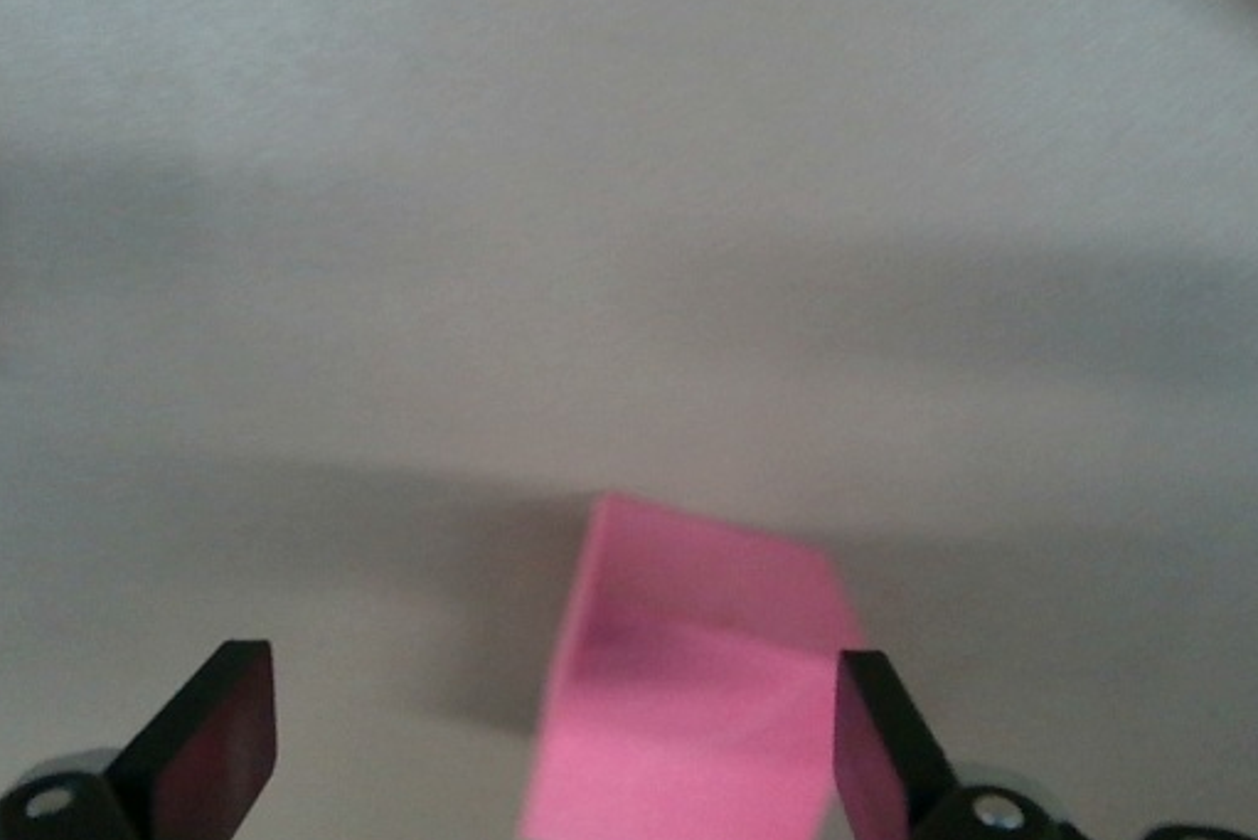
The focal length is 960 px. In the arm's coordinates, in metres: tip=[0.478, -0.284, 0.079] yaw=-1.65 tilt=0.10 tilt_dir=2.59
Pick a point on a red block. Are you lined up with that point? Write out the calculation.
Red block: pixel (695, 700)
Going straight down, the gripper lands at: (571, 615)
Offset right in the image: about 0.024 m
Offset up in the image: about -0.017 m
Image right, in the arm's axes = (cos(yaw), sin(yaw)) = (cos(-1.65), sin(-1.65)) = (-0.079, -0.997)
Image up, in the arm's axes = (-sin(yaw), cos(yaw)) = (0.997, -0.079)
Move = offset right * image right + offset up * image up = 0.024 * (-0.079, -0.997) + (-0.017) * (0.997, -0.079) = (-0.019, -0.023) m
New position = tip + move = (0.478, -0.284) + (-0.019, -0.023) = (0.459, -0.307) m
Distance to move = sqrt((-0.019)^2 + (-0.023)^2) = 0.030 m
Lined up (within 0.02 m)? 0.030 >= 0.02, so no
